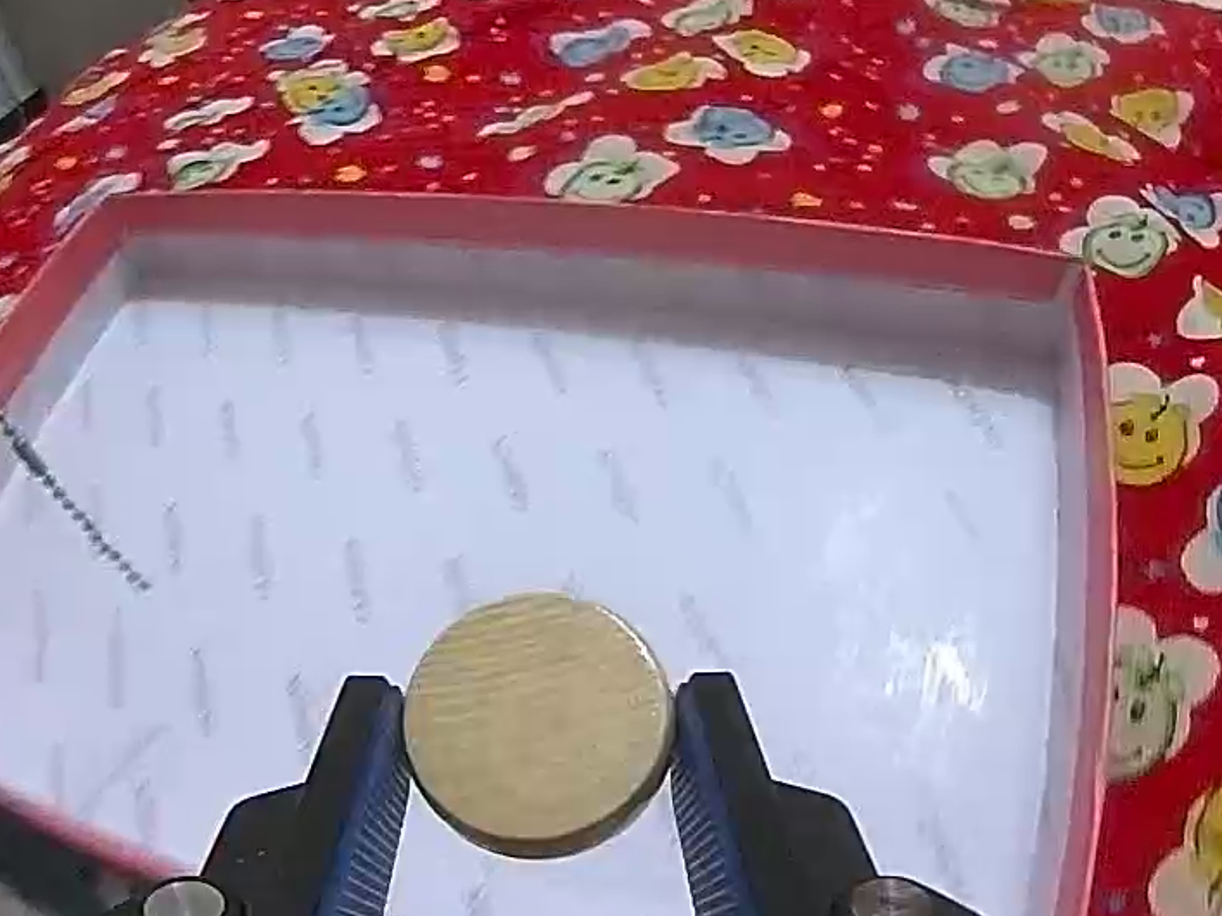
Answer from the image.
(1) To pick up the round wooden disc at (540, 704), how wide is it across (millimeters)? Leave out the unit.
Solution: 30
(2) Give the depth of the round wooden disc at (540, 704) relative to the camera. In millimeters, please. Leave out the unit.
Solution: 116
